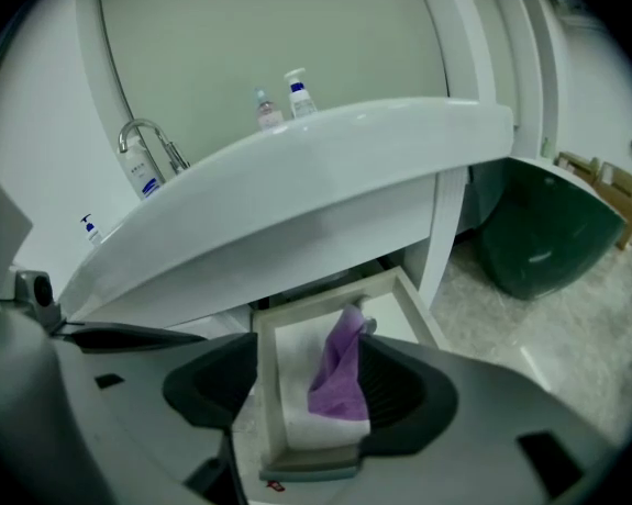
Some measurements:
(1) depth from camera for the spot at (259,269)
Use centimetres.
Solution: 15.5 cm
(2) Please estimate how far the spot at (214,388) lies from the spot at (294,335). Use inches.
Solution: 9.5 in
